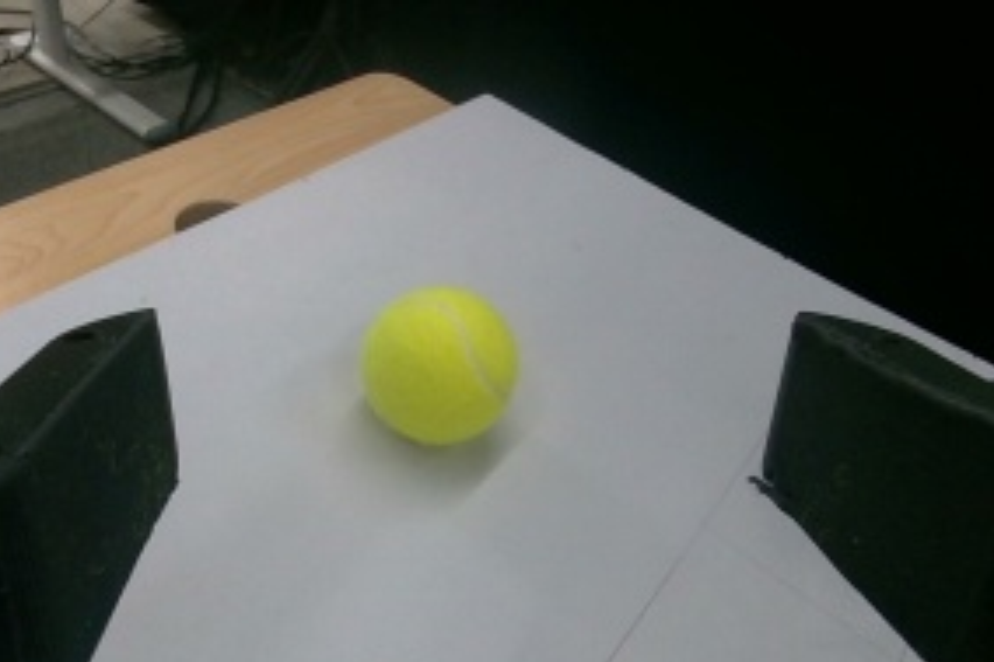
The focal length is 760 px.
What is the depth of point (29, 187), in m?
1.514
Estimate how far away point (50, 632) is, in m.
0.074
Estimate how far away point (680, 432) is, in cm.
37.5
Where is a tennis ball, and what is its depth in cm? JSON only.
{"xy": [435, 345], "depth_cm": 29.8}
